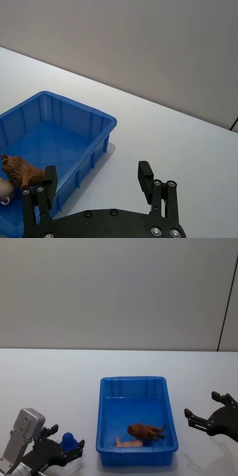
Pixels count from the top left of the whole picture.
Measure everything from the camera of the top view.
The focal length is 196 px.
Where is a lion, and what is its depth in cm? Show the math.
Position in the image: (21, 171)
Edge pixels: (19, 186), (23, 158)
Size in the image = √((23 - 19)² + (186 - 158)²) = 28 px
True size ≈ 3.9 cm
Distance from the camera = focal length × true size / size in the image = 196 × 3.9 / 28 = 27.3 cm
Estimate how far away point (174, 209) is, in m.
0.133
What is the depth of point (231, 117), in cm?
46.6
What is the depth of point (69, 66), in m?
0.673
